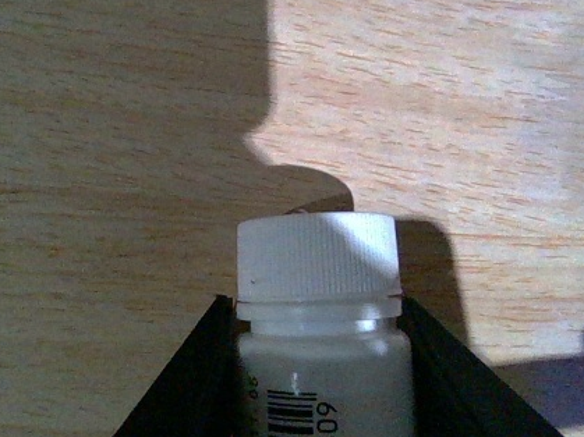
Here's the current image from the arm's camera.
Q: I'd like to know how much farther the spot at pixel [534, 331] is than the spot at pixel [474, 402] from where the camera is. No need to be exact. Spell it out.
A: forty-two millimetres
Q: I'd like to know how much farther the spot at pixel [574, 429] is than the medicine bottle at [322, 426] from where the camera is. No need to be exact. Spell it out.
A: thirty-six millimetres
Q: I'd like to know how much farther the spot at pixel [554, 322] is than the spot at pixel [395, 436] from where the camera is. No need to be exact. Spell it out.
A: thirty-five millimetres
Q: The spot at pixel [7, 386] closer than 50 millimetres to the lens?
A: no
